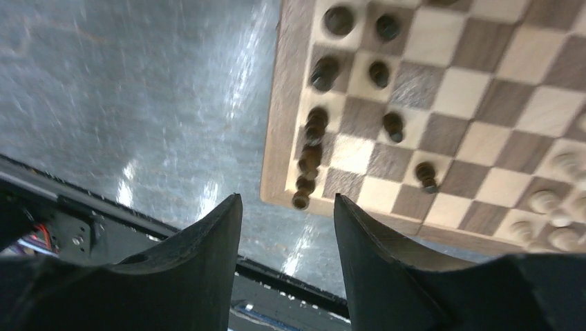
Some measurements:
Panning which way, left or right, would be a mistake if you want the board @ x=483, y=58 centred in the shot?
Left
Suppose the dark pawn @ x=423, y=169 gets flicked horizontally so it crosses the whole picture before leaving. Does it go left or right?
Left
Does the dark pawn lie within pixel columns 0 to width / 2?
No
